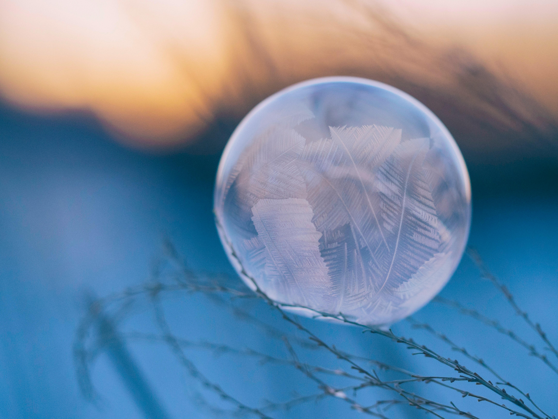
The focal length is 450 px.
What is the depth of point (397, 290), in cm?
8.0
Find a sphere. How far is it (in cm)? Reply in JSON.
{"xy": [343, 200], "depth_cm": 7.5}
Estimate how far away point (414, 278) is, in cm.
8.0
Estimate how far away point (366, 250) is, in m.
0.08
